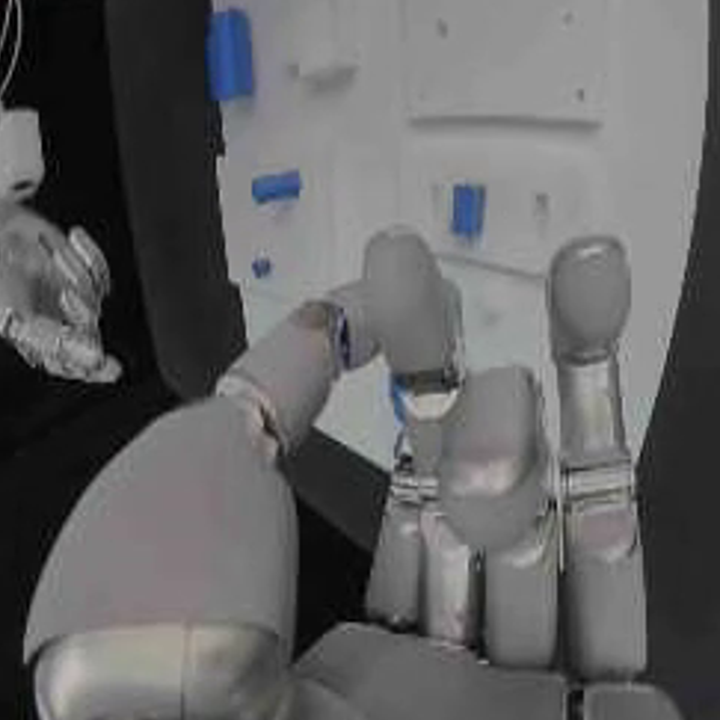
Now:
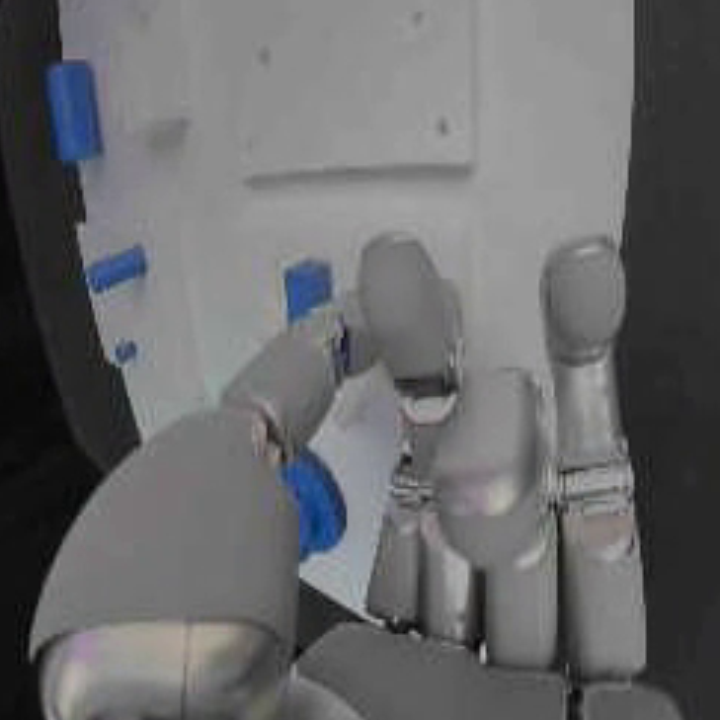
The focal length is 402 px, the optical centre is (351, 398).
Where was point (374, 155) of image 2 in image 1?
[529, 110]
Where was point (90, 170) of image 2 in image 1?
[236, 108]
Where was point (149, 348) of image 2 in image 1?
[286, 263]
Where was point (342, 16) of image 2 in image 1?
[507, 6]
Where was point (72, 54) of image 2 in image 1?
[228, 5]
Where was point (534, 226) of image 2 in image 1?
[641, 173]
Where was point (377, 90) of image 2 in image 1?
[533, 64]
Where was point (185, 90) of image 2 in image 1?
[357, 43]
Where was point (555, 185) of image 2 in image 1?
[657, 145]
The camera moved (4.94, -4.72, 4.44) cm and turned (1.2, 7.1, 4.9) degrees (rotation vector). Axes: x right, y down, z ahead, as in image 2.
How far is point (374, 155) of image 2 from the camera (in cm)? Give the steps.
Match in image 1: (529, 110)
Lens distortion: too large to triangulate
Depth: about 14.0 cm
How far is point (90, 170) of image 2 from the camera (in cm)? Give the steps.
Match in image 1: (236, 108)
Lens distortion: too large to triangulate
Depth: about 26.0 cm
